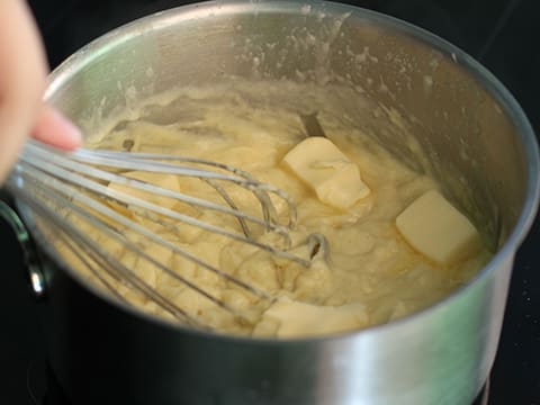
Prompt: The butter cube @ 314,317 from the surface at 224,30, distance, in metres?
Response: 0.140

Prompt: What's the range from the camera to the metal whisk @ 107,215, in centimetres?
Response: 45.3

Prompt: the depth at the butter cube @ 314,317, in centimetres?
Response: 43.8

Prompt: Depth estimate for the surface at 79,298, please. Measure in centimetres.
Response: 40.5

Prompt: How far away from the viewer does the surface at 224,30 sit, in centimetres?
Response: 52.8

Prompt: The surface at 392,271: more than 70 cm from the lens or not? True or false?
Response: false

